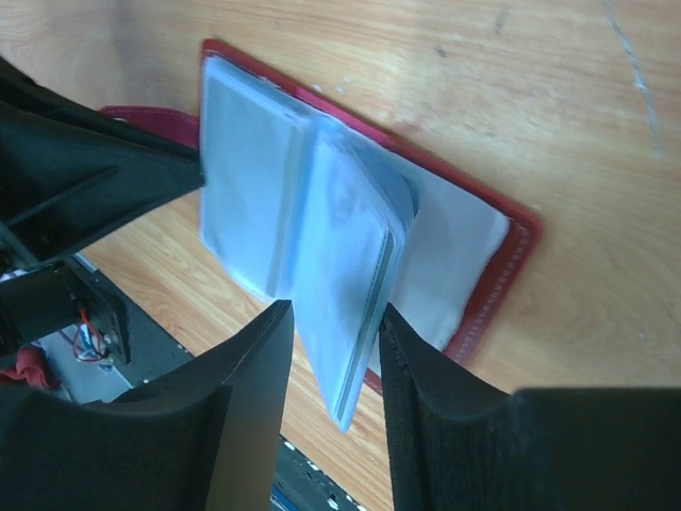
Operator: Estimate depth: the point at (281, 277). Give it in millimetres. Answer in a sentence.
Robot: The distance between the lens and the point at (281, 277) is 195 mm.
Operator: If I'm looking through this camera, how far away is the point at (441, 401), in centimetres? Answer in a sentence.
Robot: Looking through the camera, the point at (441, 401) is about 6.9 cm away.
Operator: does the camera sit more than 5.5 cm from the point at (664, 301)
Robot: Yes
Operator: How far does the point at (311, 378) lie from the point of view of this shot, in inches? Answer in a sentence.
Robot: The estimated depth of the point at (311, 378) from the camera is 9.4 in.
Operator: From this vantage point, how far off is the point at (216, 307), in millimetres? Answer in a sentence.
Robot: From the viewpoint of this photo, the point at (216, 307) is 283 mm away.
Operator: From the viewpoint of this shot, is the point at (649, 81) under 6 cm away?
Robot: No
